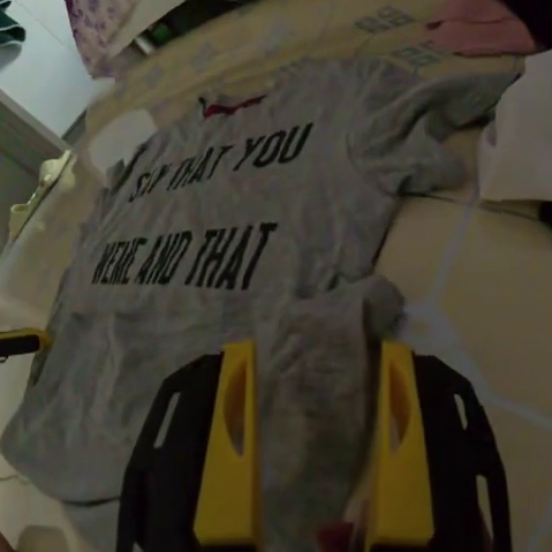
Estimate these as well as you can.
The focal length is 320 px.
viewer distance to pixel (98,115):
43 inches
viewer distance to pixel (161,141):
24 inches
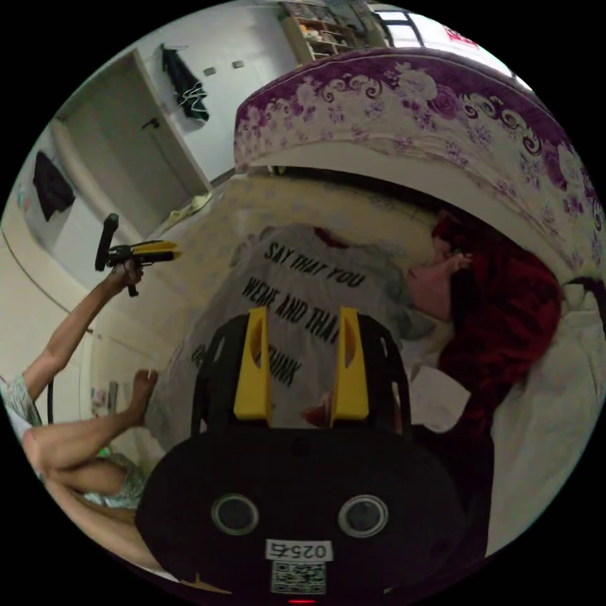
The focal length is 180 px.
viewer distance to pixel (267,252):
24 inches
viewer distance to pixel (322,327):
16 inches
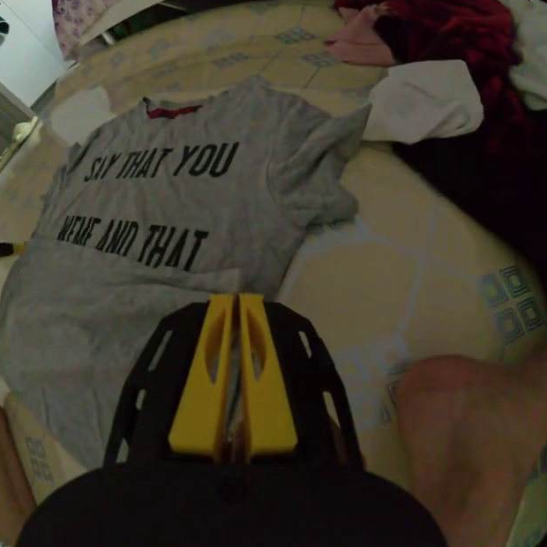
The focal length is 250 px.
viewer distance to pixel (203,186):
12 inches
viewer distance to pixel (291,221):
10 inches
